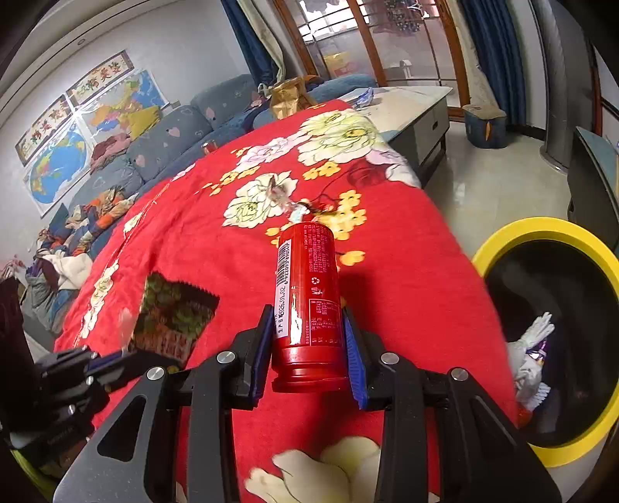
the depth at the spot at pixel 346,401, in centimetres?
Depth: 10.4 centimetres.

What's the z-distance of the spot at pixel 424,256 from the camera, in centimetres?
Roughly 15.3 centimetres from the viewpoint.

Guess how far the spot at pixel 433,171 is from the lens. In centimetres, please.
Approximately 111.2 centimetres.

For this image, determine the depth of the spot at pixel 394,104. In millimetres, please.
Estimated at 876 millimetres.

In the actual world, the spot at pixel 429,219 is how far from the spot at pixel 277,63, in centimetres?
The distance is about 261.0 centimetres.

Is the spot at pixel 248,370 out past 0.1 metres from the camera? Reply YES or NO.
NO

